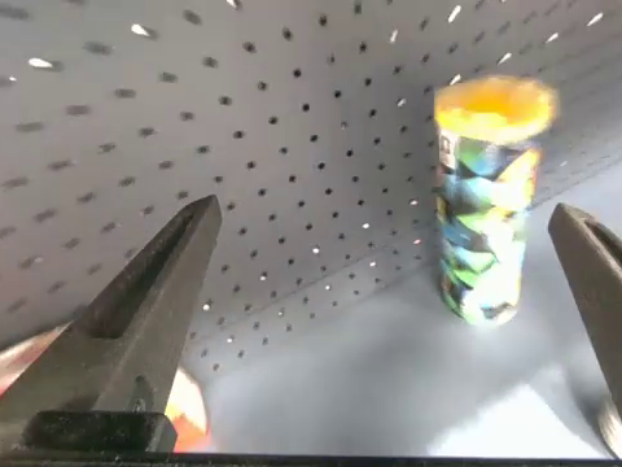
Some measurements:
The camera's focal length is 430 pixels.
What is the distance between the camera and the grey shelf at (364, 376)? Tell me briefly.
It's about 370 mm away.
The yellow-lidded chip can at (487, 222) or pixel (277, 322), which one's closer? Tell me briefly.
The nearer one is the yellow-lidded chip can at (487, 222).
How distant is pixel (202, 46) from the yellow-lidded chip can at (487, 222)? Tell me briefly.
The distance is about 219 mm.
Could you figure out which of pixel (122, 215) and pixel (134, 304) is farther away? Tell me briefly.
Pixel (122, 215) lies farther out.
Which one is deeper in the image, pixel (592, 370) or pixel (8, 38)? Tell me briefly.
That's pixel (592, 370).
